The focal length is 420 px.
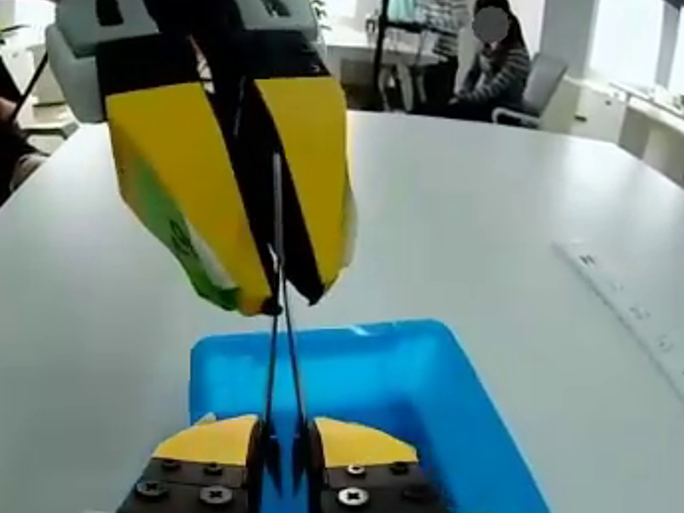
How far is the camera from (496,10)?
1.68 meters

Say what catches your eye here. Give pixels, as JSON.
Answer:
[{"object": "thin metal tweezers", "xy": [278, 311]}]

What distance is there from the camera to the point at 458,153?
597mm

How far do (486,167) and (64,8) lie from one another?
56.6 centimetres

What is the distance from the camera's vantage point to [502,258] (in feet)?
1.20

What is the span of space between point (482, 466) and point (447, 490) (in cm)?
3.0

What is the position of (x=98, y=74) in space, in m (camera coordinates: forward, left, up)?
(0.073, 0.052, 0.039)

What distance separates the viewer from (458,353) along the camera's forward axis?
0.611 feet

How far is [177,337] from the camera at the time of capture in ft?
0.78

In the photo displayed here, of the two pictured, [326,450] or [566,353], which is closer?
[326,450]

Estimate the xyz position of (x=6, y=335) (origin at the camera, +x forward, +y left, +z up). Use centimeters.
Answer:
(20.4, 21.3, -5.6)

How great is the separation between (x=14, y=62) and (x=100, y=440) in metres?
3.81

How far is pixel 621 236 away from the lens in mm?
440

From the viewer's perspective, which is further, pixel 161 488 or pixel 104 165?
pixel 104 165

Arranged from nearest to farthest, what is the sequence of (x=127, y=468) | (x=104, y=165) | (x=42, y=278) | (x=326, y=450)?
(x=326, y=450), (x=127, y=468), (x=42, y=278), (x=104, y=165)

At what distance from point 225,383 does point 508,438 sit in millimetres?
124

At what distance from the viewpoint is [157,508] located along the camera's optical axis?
6.2 cm

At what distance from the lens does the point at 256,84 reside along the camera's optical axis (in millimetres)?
83
